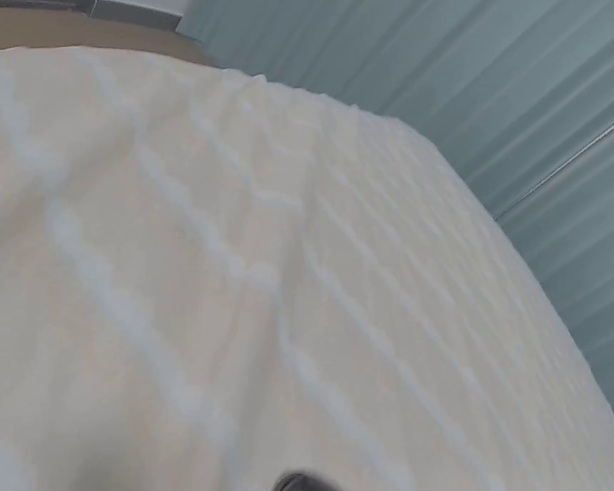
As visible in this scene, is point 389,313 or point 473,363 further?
point 473,363

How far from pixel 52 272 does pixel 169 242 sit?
0.065 meters

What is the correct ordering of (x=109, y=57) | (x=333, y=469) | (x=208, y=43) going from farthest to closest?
(x=208, y=43) → (x=109, y=57) → (x=333, y=469)

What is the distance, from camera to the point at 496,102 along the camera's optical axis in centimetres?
120.9

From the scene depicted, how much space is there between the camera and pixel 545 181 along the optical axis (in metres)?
1.154

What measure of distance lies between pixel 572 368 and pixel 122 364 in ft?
2.906

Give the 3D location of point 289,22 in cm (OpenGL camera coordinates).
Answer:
(-6.3, 96.7, -156.7)

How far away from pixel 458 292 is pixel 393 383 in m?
0.226

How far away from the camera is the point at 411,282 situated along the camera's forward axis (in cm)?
34.8

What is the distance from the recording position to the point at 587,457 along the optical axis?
436mm

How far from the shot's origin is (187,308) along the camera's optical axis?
0.170 meters

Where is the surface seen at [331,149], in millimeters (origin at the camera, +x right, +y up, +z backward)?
(29, 114, -452)

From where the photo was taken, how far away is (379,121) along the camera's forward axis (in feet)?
2.554

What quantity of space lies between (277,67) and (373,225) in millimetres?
1494

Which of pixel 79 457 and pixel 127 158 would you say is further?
pixel 127 158

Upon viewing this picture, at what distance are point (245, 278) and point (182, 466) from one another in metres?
0.111

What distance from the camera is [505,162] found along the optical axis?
1.215 meters

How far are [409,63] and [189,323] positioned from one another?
1.439 meters

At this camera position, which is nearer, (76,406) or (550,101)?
(76,406)

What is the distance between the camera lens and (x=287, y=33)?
1584 millimetres

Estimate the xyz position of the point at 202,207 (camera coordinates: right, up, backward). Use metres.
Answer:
(-0.063, 0.025, -0.230)

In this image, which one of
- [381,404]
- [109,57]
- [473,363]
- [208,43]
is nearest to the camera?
[381,404]

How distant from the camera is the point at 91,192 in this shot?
0.180m
